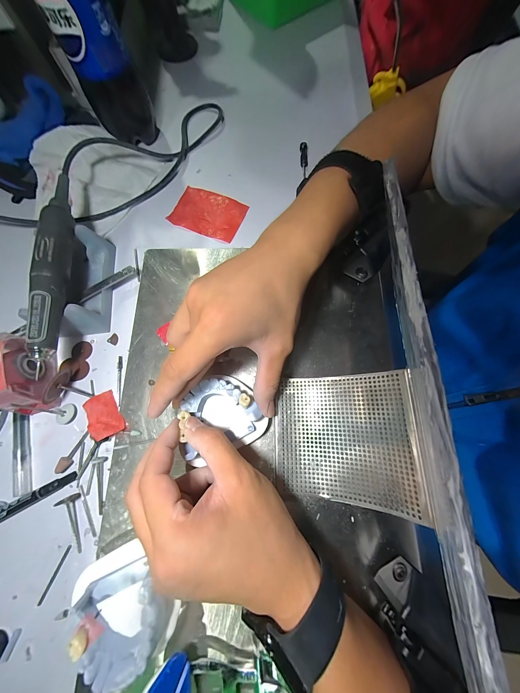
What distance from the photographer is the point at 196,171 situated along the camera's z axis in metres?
0.30

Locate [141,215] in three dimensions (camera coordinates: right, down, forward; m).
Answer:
(-0.145, -0.161, 0.276)

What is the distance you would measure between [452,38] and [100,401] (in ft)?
3.76

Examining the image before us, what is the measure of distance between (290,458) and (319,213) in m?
0.20

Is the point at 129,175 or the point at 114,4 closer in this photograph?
the point at 129,175

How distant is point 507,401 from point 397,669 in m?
0.21

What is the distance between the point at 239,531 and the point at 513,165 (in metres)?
0.34

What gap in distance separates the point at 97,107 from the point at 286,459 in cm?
44.2

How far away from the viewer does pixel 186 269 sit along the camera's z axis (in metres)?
0.26

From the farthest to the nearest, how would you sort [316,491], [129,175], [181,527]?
[129,175] → [316,491] → [181,527]

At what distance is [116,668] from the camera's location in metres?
0.14

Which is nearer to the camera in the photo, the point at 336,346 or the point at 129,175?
the point at 336,346

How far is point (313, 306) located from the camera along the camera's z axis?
24.1 centimetres

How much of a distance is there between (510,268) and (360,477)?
21.3cm

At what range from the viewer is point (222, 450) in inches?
6.25

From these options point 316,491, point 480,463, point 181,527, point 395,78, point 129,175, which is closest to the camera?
point 181,527

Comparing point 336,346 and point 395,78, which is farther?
point 395,78

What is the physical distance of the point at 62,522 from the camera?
196mm

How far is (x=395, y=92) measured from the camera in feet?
1.11

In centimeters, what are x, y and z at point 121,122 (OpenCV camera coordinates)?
(-17.3, -28.0, 28.1)

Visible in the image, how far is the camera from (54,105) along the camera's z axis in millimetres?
272

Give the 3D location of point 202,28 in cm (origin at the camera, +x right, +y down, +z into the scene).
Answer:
(-9.6, -53.2, 37.6)

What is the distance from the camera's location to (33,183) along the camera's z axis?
281 millimetres
